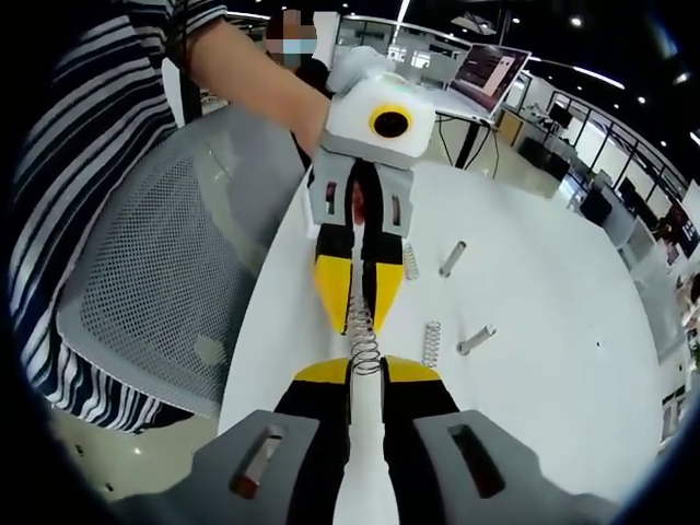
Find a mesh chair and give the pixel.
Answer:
(141, 294)

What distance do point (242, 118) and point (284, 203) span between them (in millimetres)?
161

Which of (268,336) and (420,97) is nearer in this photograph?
(420,97)

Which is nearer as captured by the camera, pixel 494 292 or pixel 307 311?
pixel 307 311

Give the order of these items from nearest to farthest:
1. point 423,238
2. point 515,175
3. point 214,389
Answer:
point 214,389
point 423,238
point 515,175

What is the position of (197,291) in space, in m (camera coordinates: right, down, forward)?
(-0.168, 0.033, 0.198)

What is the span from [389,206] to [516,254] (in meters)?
0.323

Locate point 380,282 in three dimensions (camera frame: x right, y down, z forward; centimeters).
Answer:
(1.4, 1.5, 15.2)

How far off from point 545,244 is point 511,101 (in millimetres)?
5780

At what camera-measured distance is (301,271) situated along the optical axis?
0.273 m

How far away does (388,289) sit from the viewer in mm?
153

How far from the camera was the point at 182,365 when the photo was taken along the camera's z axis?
0.150m

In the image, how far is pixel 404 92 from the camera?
0.378ft

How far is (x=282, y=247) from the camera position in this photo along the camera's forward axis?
293mm

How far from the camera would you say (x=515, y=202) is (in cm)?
48.3

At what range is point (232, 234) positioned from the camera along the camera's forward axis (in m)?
0.261

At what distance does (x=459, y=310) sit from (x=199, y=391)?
0.990 feet

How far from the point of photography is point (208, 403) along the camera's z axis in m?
0.153
